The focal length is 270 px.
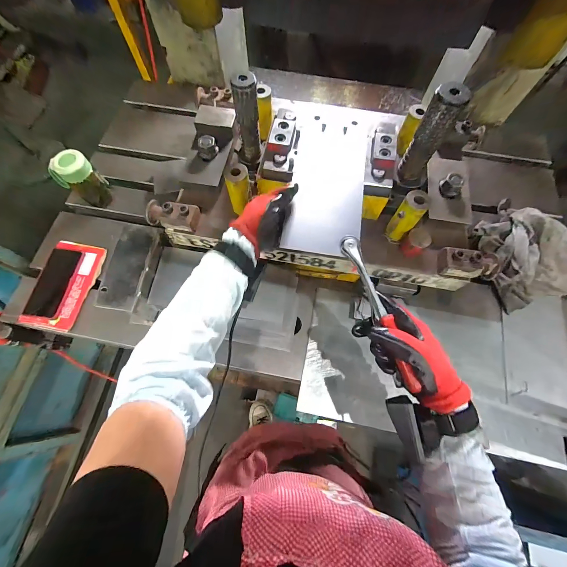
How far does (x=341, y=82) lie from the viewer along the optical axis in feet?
3.933

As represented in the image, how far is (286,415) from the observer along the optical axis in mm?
1179

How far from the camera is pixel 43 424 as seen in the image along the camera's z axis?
1.040 metres

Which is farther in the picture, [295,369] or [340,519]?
[295,369]

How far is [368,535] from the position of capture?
8.51 inches

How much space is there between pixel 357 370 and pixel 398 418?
9.25 inches

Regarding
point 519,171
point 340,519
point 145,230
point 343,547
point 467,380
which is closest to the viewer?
point 343,547

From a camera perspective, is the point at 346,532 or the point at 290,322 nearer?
the point at 346,532

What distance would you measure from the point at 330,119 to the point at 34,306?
0.737m

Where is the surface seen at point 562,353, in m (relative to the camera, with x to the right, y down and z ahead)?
(0.593, 0.148, 0.581)

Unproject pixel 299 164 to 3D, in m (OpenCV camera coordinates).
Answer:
(0.029, -0.205, 0.474)

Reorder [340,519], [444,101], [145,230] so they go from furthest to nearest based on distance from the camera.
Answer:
1. [145,230]
2. [444,101]
3. [340,519]

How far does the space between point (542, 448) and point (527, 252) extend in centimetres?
38.5

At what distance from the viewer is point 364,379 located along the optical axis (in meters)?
0.552

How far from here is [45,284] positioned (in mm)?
621

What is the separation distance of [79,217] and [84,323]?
0.874 ft

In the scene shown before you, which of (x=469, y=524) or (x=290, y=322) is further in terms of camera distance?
(x=290, y=322)

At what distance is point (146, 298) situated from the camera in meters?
0.513

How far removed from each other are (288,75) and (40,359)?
1533 millimetres

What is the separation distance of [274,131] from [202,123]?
181 mm

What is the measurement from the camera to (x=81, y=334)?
61.2 cm

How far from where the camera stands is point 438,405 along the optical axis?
31.8 centimetres

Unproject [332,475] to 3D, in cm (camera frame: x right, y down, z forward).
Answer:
(7.9, 30.7, 43.8)
